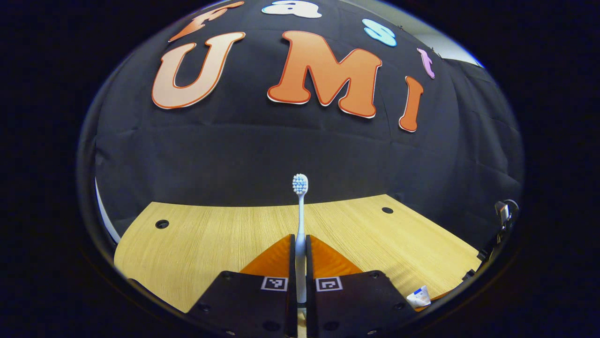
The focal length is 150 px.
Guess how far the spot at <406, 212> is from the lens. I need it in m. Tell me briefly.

About 0.559 metres.

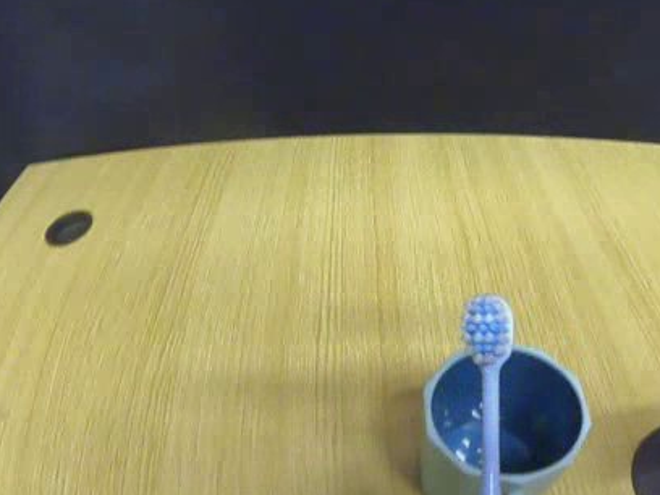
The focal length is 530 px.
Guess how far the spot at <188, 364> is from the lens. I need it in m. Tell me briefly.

About 0.409 metres.

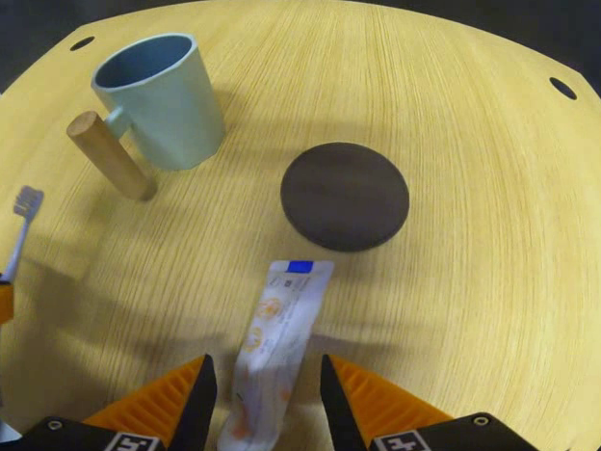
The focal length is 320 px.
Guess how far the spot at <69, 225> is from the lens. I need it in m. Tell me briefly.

About 0.212 metres.

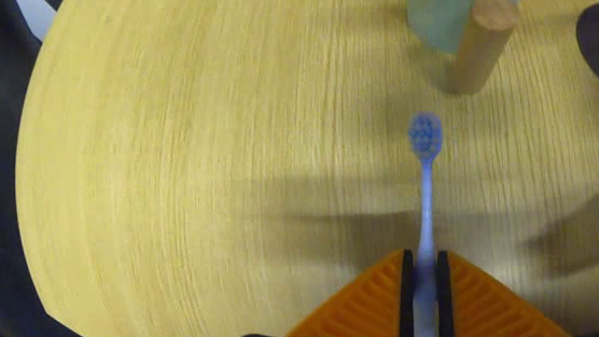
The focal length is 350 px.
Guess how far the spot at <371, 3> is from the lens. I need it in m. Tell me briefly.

About 0.252 metres.

